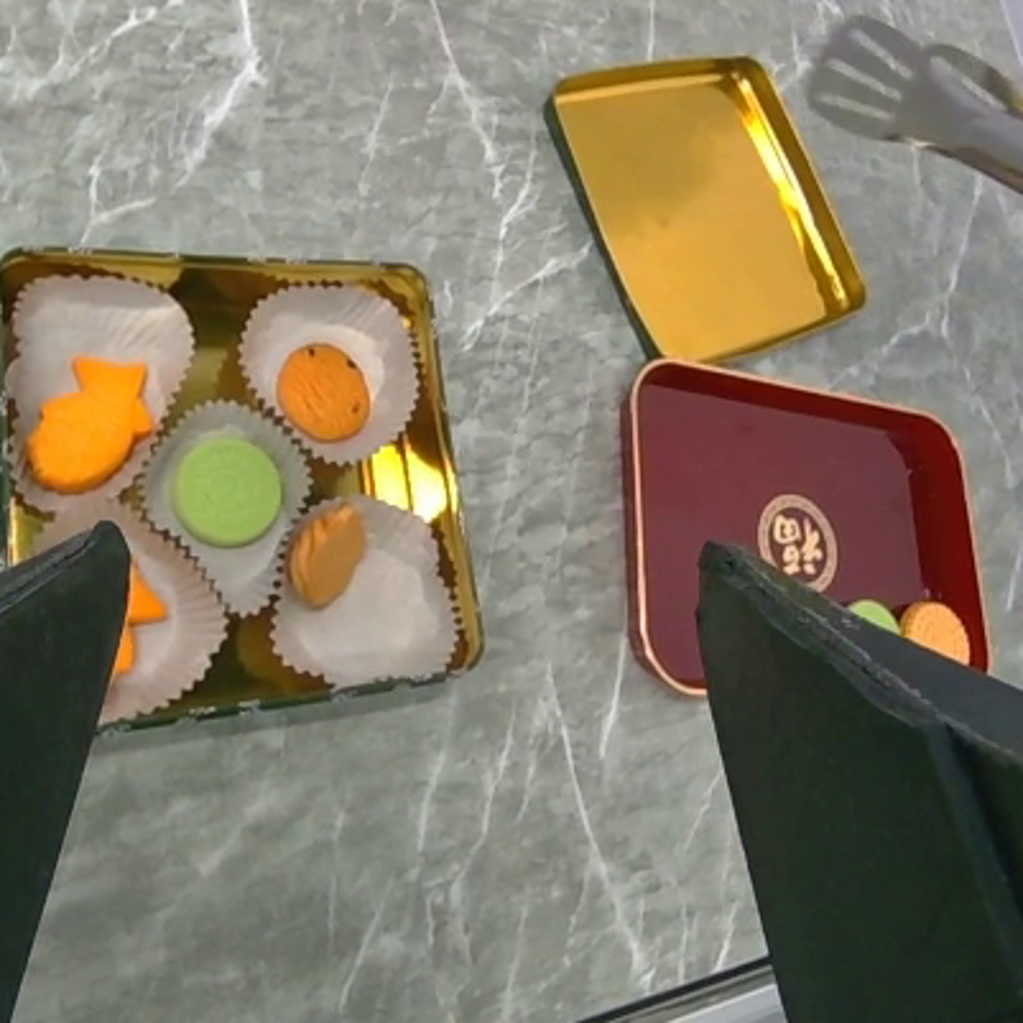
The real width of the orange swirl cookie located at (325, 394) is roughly 44 millimeters.
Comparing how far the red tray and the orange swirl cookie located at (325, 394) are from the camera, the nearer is the orange swirl cookie.
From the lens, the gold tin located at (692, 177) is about 581 millimeters away.
